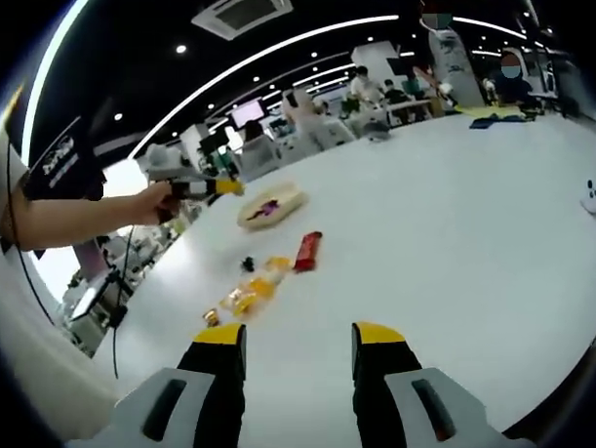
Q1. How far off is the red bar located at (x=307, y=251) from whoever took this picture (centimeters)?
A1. ~31.6cm

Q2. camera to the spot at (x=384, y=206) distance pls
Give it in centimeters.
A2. ~35.6cm

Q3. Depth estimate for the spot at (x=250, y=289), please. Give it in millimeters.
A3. ~290mm

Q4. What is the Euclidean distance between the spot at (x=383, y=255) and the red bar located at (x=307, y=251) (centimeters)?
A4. ~11.6cm

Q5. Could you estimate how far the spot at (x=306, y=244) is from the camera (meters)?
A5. ~0.334m

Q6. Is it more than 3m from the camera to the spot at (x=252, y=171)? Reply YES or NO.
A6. NO

